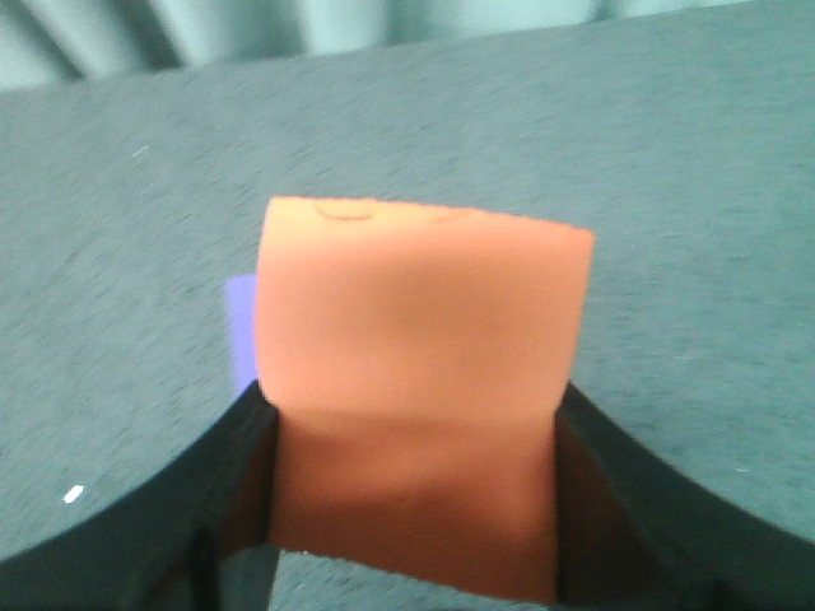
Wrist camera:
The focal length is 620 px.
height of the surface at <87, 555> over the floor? roughly 23.7 cm
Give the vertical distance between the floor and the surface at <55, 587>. roughly 24.1 cm
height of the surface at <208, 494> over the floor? roughly 22.6 cm
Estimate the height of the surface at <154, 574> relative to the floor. roughly 23.9 cm
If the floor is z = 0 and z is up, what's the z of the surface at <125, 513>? roughly 23.0 cm
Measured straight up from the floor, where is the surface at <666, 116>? roughly 0.0 cm
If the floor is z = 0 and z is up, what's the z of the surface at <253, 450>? roughly 21.5 cm
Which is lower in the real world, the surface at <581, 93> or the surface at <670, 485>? the surface at <581, 93>
